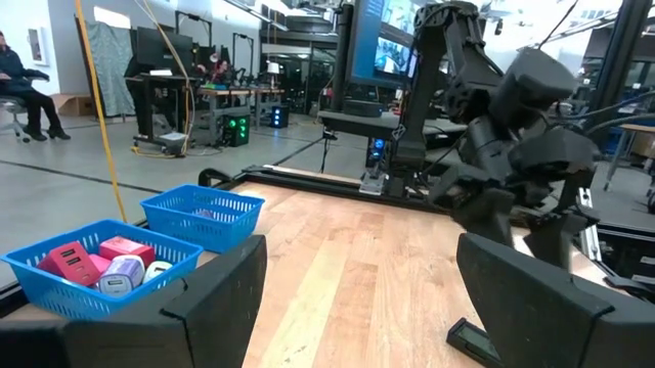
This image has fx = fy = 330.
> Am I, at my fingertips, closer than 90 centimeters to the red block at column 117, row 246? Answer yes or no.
Yes.
